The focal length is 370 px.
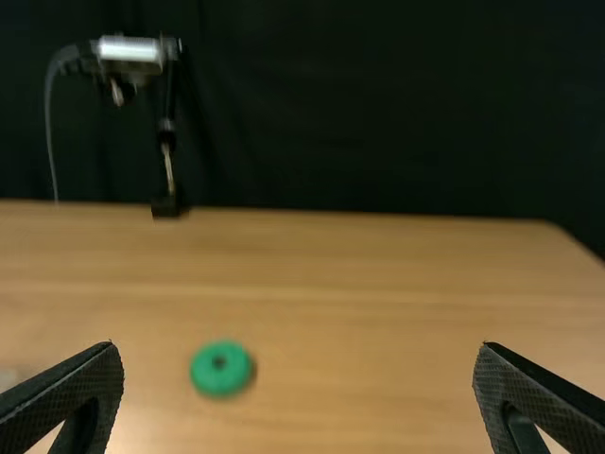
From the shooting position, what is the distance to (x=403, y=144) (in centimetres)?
71.2

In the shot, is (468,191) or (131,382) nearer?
(131,382)

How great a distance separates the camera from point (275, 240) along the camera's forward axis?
1.935 ft

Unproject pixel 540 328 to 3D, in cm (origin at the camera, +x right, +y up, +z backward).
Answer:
(29.1, -11.9, -43.3)

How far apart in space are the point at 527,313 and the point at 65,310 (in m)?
0.567

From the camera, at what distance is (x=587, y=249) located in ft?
2.515

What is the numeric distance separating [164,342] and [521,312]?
42.9 cm

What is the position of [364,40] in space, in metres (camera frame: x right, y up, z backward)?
(0.119, 0.332, -0.641)

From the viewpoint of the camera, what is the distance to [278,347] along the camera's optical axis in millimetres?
397

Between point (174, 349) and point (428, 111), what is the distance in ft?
1.935

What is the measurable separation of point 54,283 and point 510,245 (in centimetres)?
68.3

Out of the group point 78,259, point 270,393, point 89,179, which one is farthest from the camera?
point 89,179

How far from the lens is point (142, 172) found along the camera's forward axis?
77.7cm

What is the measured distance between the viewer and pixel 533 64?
631 mm

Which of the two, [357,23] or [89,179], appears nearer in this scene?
[357,23]

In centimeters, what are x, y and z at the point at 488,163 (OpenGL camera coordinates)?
(37.4, 12.8, -71.1)

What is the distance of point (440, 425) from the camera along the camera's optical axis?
0.324m

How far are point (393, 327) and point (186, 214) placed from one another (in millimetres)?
413

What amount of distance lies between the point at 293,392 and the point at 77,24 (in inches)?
28.74

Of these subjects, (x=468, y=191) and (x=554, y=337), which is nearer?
(x=554, y=337)

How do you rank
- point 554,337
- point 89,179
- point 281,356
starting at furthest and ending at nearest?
1. point 89,179
2. point 554,337
3. point 281,356

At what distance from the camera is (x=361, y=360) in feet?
1.259

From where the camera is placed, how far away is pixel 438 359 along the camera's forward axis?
38.8 cm
